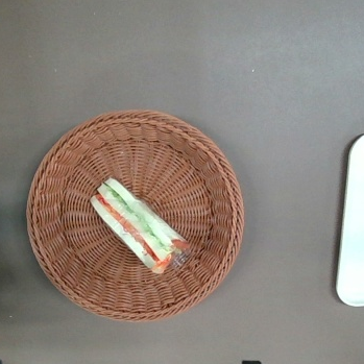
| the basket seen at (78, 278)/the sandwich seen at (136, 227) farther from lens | basket |
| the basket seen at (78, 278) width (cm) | 29.2 |
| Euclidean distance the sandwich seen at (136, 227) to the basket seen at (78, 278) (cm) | 14.2 |
